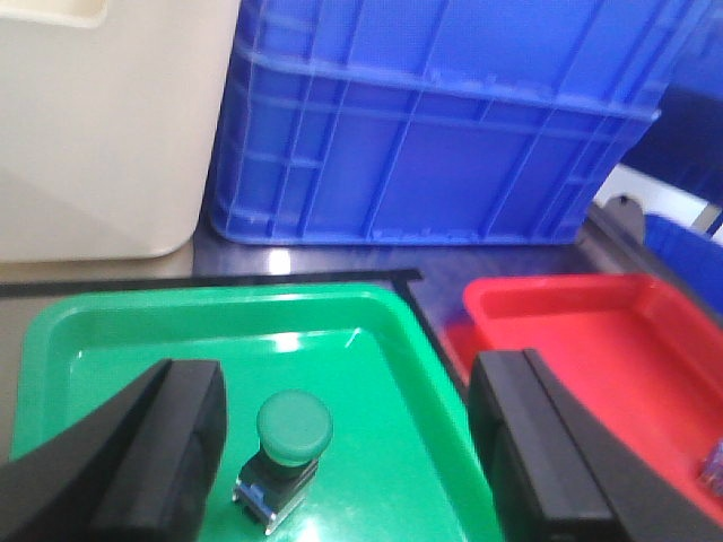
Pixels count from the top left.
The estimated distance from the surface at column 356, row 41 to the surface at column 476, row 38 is 99 millimetres.
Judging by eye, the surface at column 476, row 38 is 431 millimetres from the camera.
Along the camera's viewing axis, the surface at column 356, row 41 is 399 millimetres out.
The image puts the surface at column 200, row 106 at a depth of 370 millimetres.
